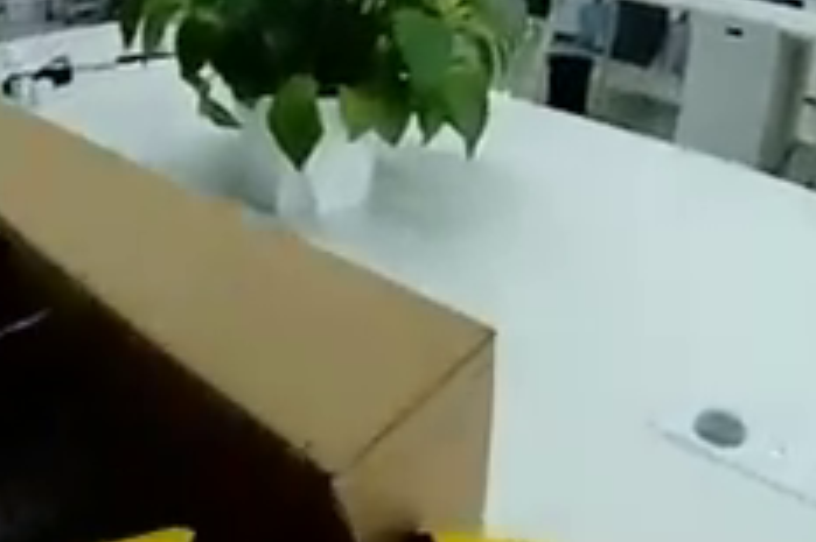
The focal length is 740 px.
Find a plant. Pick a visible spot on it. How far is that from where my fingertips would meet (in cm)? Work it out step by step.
Where the fingertips would meet: pixel (370, 513), depth ≈ 12.8 cm
Plant: pixel (369, 22), depth ≈ 62.5 cm
Ahead = object depth − fingertip depth = 62.5 − 12.8 = 49.7 cm
Right of the fingertips ≈ 4.2 cm
Down from the fingertips ≈ -22.0 cm
Distance = √(ahead² + right² + down²) = √(49.7² + 4.2² + (-22.0)²) = 54.5 cm
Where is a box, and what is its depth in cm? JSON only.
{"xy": [323, 396], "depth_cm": 11.6}
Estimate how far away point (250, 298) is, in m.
0.13
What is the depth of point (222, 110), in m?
0.82
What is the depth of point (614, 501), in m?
0.38
